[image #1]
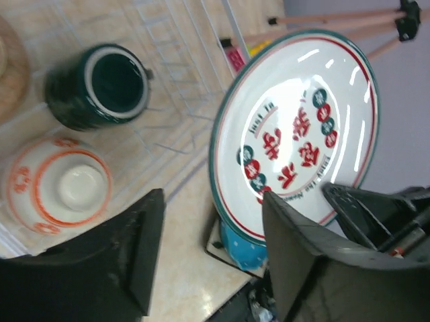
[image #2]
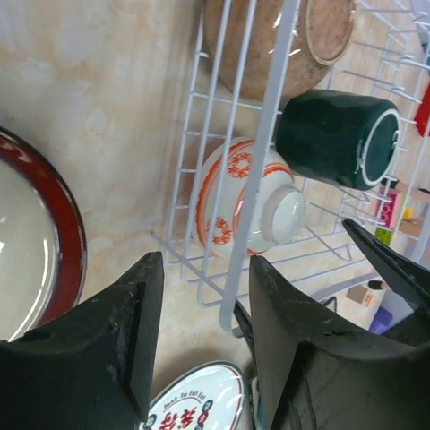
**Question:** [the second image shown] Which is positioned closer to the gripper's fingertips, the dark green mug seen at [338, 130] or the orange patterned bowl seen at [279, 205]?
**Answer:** the orange patterned bowl

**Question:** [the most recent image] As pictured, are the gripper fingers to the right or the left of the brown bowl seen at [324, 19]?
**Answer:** left

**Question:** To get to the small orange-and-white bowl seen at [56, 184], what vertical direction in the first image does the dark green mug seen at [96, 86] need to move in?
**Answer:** down

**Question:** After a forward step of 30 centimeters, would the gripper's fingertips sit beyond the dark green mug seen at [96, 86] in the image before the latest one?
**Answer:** yes

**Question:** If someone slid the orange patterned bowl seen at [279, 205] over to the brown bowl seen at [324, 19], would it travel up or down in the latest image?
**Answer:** up

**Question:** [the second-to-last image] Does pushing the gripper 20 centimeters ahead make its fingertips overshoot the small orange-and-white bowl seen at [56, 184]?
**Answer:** yes

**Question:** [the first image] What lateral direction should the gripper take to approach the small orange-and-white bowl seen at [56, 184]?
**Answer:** left

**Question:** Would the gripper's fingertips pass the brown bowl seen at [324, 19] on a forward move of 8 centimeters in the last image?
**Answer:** no

